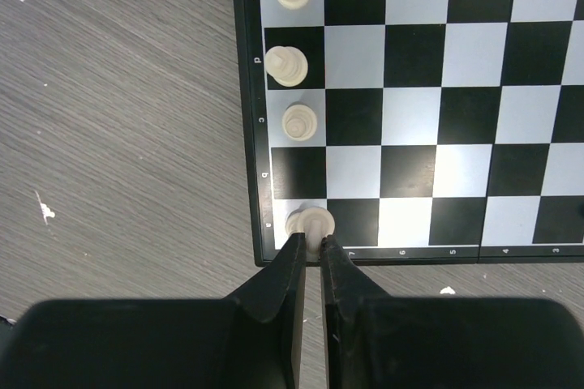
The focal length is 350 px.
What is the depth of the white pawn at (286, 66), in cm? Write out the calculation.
Physical size ≈ 2.0 cm
Endpoints: (286, 47), (286, 86)
Apparent size = 86 - 47 = 39 px
Depth = focal length × physical size / apparent size = 350 × 2.0 / 39 = 17.9 cm
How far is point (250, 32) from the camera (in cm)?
18.4
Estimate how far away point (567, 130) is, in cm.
19.5
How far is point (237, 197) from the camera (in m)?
0.228
